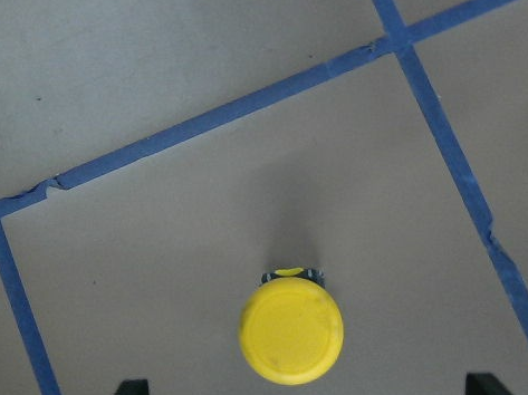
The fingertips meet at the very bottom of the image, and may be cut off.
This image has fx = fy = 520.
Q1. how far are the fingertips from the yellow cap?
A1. about 0.035 m

